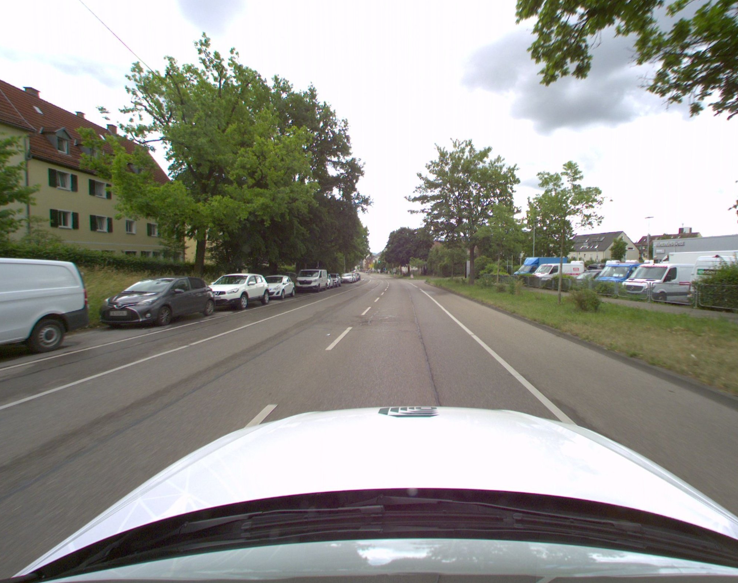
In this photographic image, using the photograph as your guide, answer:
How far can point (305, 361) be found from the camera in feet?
21.1

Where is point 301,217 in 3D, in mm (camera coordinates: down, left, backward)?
(-6973, 6239, -34470)

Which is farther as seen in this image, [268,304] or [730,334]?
[268,304]

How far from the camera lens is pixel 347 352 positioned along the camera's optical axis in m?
7.06

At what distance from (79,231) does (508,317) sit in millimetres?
33857

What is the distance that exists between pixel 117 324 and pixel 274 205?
41.2ft

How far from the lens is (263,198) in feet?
71.2

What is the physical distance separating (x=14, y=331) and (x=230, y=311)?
8612 millimetres

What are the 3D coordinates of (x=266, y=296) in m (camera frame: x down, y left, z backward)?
(0.21, 5.19, -19.11)

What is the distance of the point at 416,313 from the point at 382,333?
15.3 feet

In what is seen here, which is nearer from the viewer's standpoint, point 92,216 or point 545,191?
point 545,191

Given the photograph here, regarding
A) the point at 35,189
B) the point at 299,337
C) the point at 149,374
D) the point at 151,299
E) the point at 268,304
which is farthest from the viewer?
the point at 268,304

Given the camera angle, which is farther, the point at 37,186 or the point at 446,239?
the point at 446,239

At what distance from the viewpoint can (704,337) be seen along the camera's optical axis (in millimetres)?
6299

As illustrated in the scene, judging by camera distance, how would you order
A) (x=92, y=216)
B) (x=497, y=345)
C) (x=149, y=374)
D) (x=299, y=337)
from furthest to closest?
(x=92, y=216)
(x=299, y=337)
(x=497, y=345)
(x=149, y=374)

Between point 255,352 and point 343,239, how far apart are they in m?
43.0

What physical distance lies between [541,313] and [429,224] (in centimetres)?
1954

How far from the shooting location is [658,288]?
17.3 m

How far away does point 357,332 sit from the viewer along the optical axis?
9.50m

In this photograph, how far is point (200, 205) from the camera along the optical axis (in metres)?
20.5

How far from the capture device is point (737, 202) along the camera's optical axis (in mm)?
9243

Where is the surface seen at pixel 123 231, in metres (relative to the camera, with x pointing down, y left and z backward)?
(-5.59, 22.64, -35.45)

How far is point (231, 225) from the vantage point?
77.4 ft
